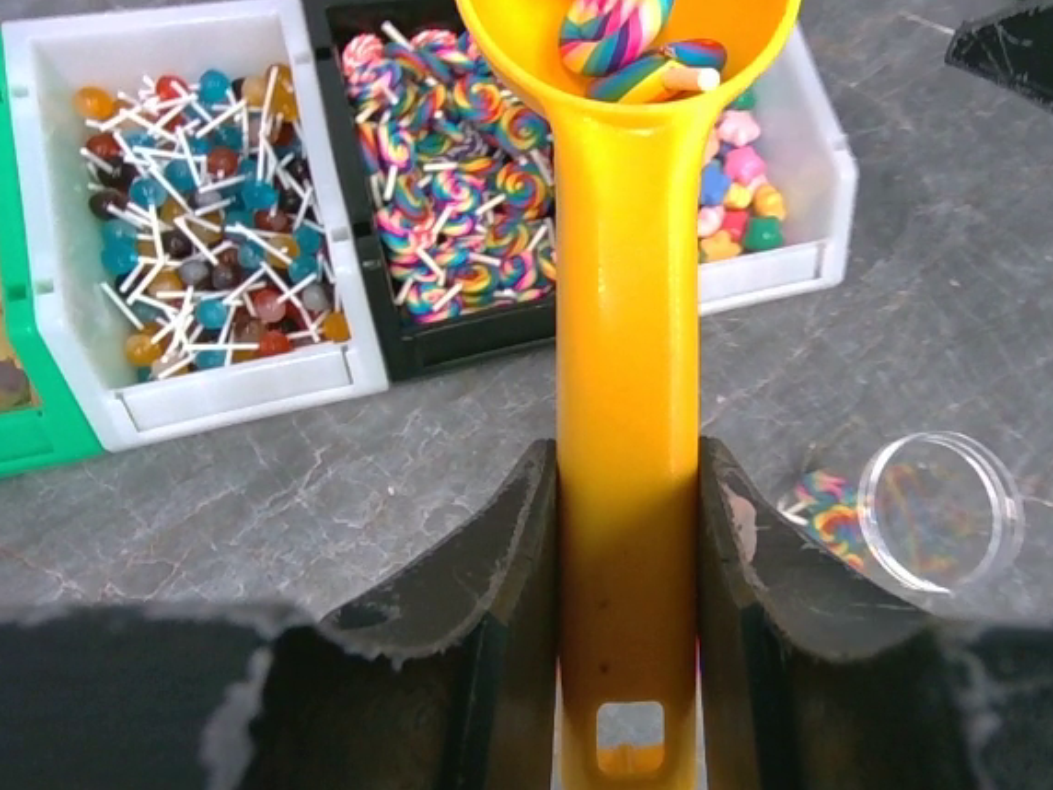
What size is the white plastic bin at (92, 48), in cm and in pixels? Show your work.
Real span ≈ 18.6 cm
Edge pixels: (135, 11), (229, 424)
Apparent span = sqrt((229 - 135)^2 + (424 - 11)^2) = 424 px
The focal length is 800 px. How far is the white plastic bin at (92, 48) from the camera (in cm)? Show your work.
Depth = focal length * real span / apparent span = 800 * 18.6 / 424 = 35.1 cm
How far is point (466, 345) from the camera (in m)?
0.38
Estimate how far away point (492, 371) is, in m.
0.41
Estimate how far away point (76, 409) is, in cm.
32.2
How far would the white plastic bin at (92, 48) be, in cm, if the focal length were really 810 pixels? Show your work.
Depth = focal length * real span / apparent span = 810 * 18.6 / 424 = 35.5 cm
